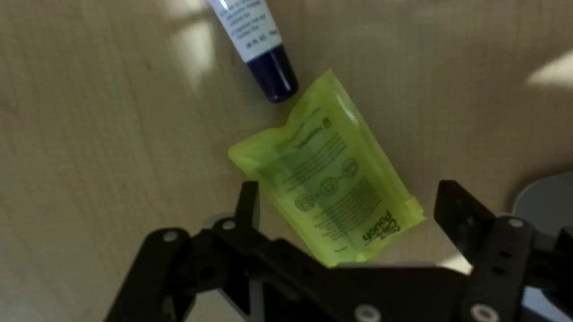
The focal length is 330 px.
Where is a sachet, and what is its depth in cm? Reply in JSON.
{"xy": [329, 178], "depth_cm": 16.0}
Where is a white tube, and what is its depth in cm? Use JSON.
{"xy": [257, 40], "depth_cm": 13.4}
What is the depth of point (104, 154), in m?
0.16
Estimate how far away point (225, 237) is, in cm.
10.8
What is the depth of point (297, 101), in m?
0.16
